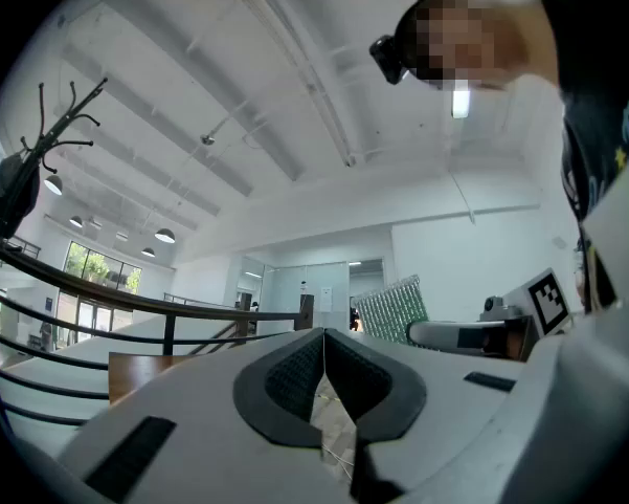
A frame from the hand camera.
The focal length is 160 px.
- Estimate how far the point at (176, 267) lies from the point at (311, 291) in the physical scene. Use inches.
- Taking depth into account, the point at (311, 291) and the point at (176, 267) are 218.8 in apart.
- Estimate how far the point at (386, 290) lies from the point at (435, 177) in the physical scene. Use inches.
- Taking depth into account, the point at (435, 177) and the point at (386, 290) are 111.0 in apart.
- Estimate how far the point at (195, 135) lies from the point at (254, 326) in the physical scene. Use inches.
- Taking depth into account, the point at (254, 326) and the point at (195, 135) are 208.8 in apart.
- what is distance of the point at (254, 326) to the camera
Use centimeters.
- In camera coordinates, the point at (254, 326) has a depth of 467.4 cm.
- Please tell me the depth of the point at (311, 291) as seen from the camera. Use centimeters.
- From the viewpoint of this photo, the point at (311, 291) is 477.2 cm away.
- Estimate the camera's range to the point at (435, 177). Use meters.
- The distance between the lens and the point at (435, 177) is 1.962 m.
